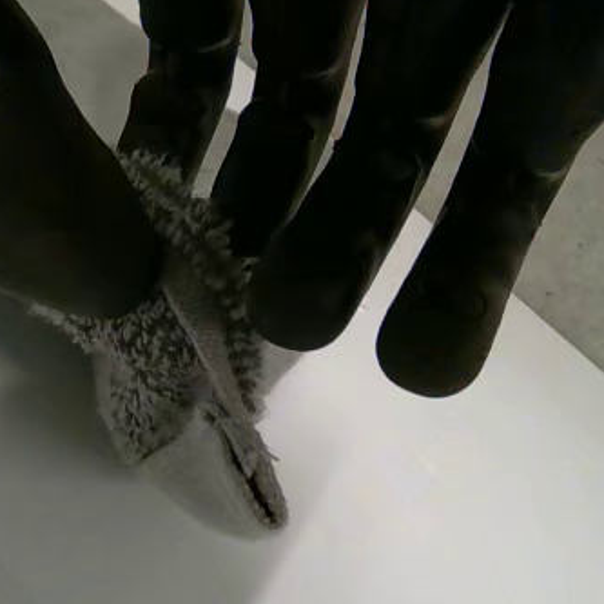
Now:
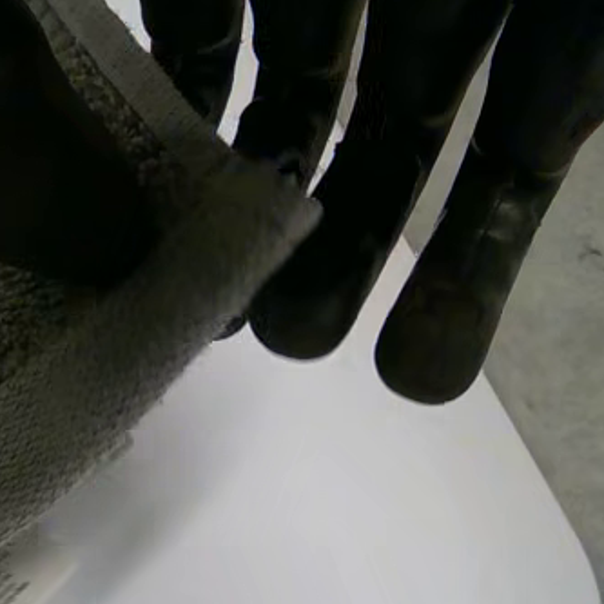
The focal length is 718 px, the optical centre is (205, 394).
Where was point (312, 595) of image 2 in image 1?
[559, 573]
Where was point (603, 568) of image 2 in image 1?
out of view
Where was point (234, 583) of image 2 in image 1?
[501, 574]
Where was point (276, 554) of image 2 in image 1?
[517, 544]
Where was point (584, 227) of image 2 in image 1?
out of view
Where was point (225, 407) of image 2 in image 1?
[425, 434]
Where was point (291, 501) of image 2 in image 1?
[506, 499]
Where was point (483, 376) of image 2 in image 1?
[581, 356]
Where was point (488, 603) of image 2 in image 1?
out of view
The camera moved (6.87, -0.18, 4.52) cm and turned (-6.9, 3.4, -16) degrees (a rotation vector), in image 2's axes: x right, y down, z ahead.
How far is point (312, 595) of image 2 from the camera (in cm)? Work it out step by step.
In image 1: (559, 573)
Lens distortion: small
With the camera's turn undone = (559, 573) rotated by (6.9, -3.4, 16) degrees = (451, 561)
Parallax in x = 451 - 312 = 139 px
Pixels from centre = 451 - 205 = 246 px
Depth = (focal length * move right - pixels from centre * move ahead) / parallax = (718 * 6.87 - 246 * 4.52) / 139 = (4932.66 - 1111.92) / 139 = 3820.74 / 139 = 27.5 cm
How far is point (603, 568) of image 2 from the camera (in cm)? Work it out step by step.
In image 1: out of view, so can't triangulate
Estimated depth ~ 56.3 cm
